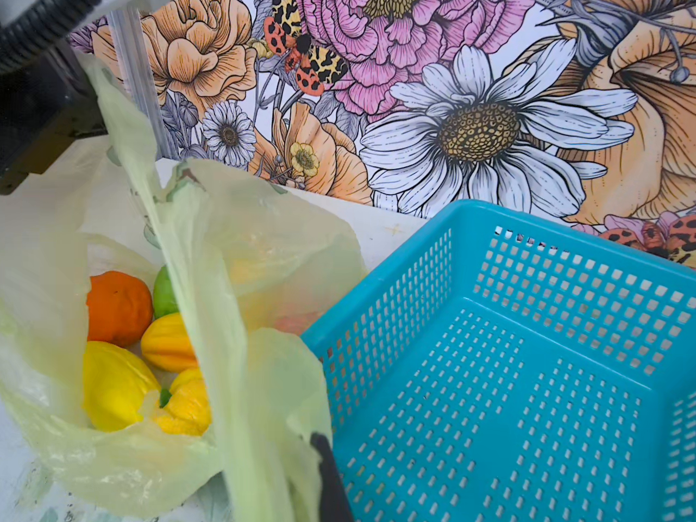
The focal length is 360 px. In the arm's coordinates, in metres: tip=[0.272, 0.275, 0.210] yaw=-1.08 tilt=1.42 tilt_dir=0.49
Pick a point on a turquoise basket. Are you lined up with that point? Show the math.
Turquoise basket: at (576, 398)
Spot straight below the gripper: below the picture
Gap right in the picture ≈ 0.245 m
Gap up in the picture ≈ 0.146 m
Picture right, in the arm's axes = (cos(yaw), sin(yaw)) = (cos(-1.08), sin(-1.08)) = (0.471, -0.882)
Picture up, in the arm's axes = (-sin(yaw), cos(yaw)) = (0.882, 0.471)
Move = gap right * picture right + gap up * picture up = 0.245 * (0.471, -0.882) + 0.146 * (0.882, 0.471) = (0.244, -0.147) m
Target = tip + move = (0.272, 0.275) + (0.244, -0.147) = (0.516, 0.128) m
Distance to move = sqrt(0.244^2 + (-0.147)^2) = 0.285 m
Lined up (within 0.02 m)? 0.285 >= 0.02, so no
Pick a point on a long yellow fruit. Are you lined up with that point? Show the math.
Long yellow fruit: at (167, 351)
Spot straight below the gripper: below the picture
Gap right in the picture ≈ -0.131 m
Gap up in the picture ≈ 0.181 m
Picture right, in the arm's axes = (cos(yaw), sin(yaw)) = (cos(-1.08), sin(-1.08)) = (0.471, -0.882)
Picture up, in the arm's axes = (-sin(yaw), cos(yaw)) = (0.882, 0.471)
Move = gap right * picture right + gap up * picture up = -0.131 * (0.471, -0.882) + 0.181 * (0.882, 0.471) = (0.098, 0.201) m
Target = tip + move = (0.272, 0.275) + (0.098, 0.201) = (0.370, 0.476) m
Distance to move = sqrt(0.098^2 + 0.201^2) = 0.224 m
Lined up (within 0.02 m)? 0.224 >= 0.02, so no
